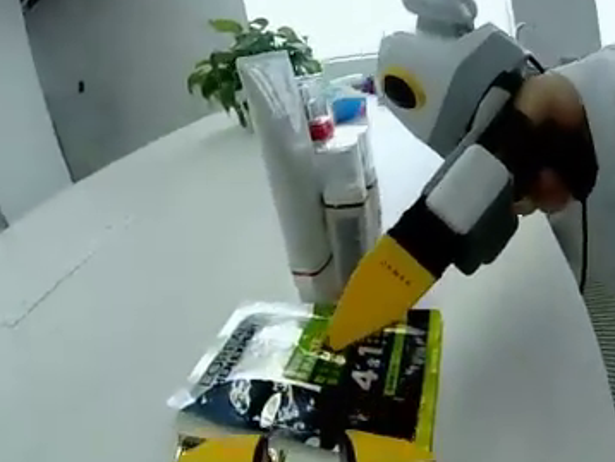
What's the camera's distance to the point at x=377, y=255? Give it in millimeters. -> 131mm
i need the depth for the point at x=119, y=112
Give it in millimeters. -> 2823mm
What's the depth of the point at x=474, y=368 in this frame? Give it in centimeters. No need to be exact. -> 20cm
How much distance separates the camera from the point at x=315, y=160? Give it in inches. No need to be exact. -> 9in
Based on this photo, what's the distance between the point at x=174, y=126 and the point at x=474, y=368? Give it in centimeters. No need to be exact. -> 302cm
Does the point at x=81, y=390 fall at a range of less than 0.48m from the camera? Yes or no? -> yes
